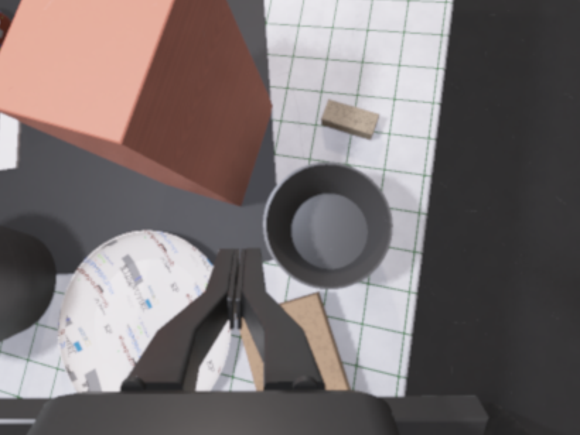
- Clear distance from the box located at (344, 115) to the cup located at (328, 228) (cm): 5.7
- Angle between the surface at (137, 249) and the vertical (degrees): 62
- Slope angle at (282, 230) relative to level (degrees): 80
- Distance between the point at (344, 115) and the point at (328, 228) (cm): 11.1
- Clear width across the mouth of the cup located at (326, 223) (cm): 9.6
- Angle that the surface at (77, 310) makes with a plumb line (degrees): 57
